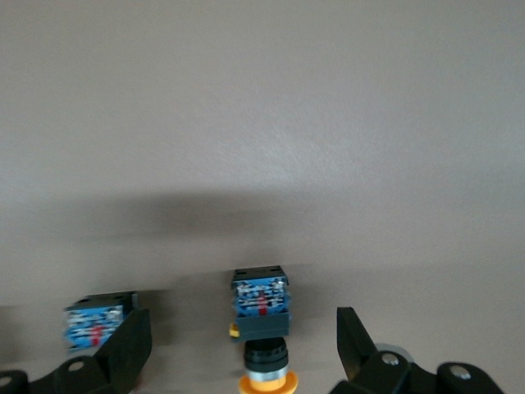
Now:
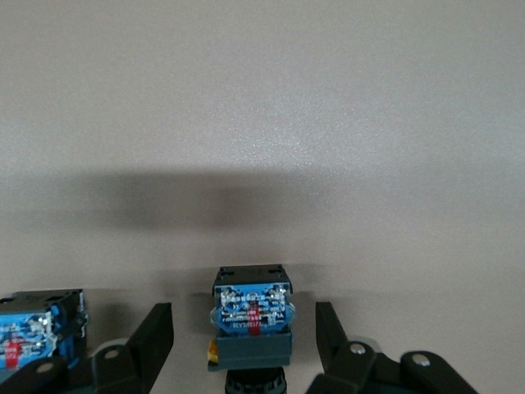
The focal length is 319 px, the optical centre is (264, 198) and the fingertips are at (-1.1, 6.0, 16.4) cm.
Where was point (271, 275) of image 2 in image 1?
[272, 272]
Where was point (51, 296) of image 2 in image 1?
[115, 296]
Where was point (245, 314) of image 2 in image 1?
[256, 300]
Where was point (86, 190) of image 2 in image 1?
[134, 215]
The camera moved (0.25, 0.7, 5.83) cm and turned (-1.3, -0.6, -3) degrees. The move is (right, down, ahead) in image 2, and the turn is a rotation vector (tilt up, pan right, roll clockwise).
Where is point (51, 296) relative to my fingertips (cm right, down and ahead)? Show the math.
Same point in image 1: (115, 296)
Lens distortion: small
Without the rotation = (115, 296) rotated by (1.3, 0.6, 3) degrees = (115, 280)
Parallax in x = 115 − 51 = 64 px
Pixels from centre = 115 − 264 = -149 px
Depth = (focal length × move right − pixels from centre × move ahead) / parallax = (319 × 0.25 − (-149) × 5.83) / 64 = (79.75 − (-868.67)) / 64 = 948.42 / 64 = 14.8 cm
Right of the camera = (x − centre x) × depth / focal length = (51 − 264) × 14.8 / 319 = -9.9 cm
Down from the camera = (y − centre y) × depth / focal length = (296 − 198) × 14.8 / 319 = 4.5 cm
Offset = (right, down, depth) − fingertips = (-9.9, 4.5, 14.8) − (-1.1, 6.0, 16.4) = (-8.8, -1.5, -1.6) cm
Between the fingers? no
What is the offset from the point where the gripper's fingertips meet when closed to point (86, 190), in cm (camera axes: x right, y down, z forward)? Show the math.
Same point in image 1: (134, 215)
Lens distortion: small
Without the rotation = (134, 215) rotated by (1.3, 0.6, 3) degrees = (137, 201)
Parallax in x = 137 − 86 = 51 px
Pixels from centre = 137 − 264 = -127 px
Depth = (focal length × move right − pixels from centre × move ahead) / parallax = (319 × 0.25 − (-127) × 5.83) / 51 = (79.75 − (-740.41)) / 51 = 820.16 / 51 = 16.1 cm
Right of the camera = (x − centre x) × depth / focal length = (86 − 264) × 16.1 / 319 = -9.0 cm
Down from the camera = (y − centre y) × depth / focal length = (190 − 198) × 16.1 / 319 = -0.4 cm
Offset = (right, down, depth) − fingertips = (-9.0, -0.4, 16.1) − (-1.1, 6.0, 16.4) = (-7.9, -6.4, -0.3) cm
Between the fingers? no
